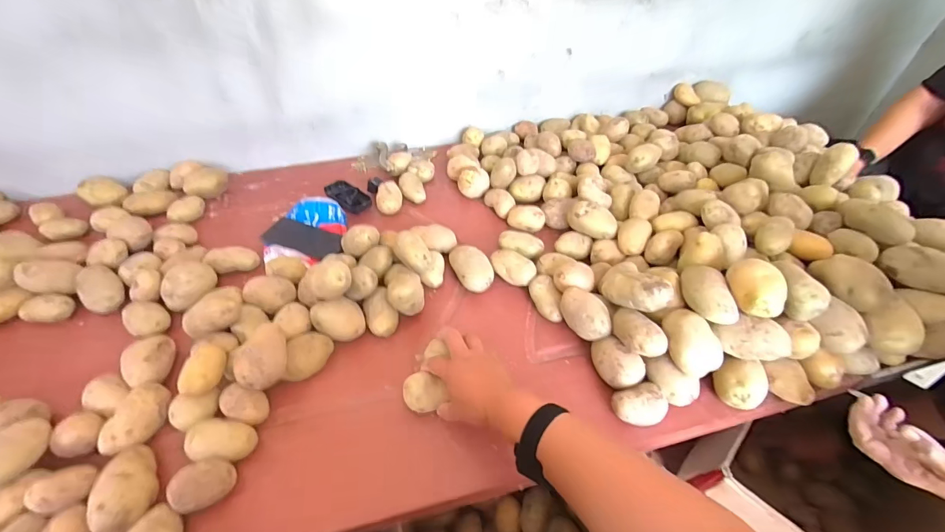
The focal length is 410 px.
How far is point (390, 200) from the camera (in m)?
0.803
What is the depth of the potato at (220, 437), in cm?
50.1
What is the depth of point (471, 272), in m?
0.680
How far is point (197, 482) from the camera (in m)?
0.444
